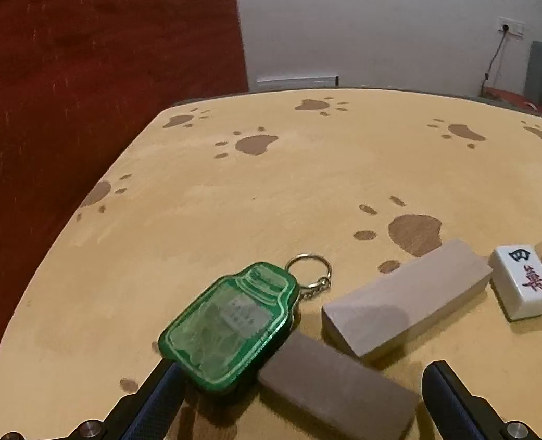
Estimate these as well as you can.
In camera coordinates, the dark brown block at 338,402 has a depth of 10.0 cm.
The z-distance from the camera to pixel 421,60 is 135.8 cm.
The green bottle-shaped keychain at 231,330 has a depth from the camera of 12.5 cm.
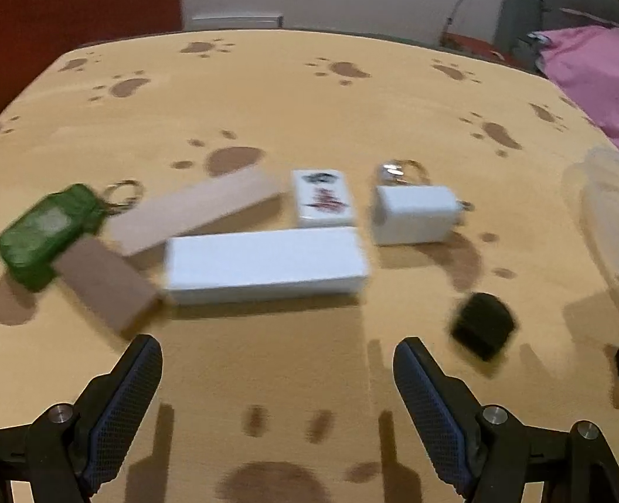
In camera coordinates, the green car keychain at 50,233 has a depth of 15.1 cm.
The z-distance from the camera to the white charger cube at 416,213 is 17.4 cm.
The paw-print table at 275,110 has a depth from the camera of 27.2 cm.
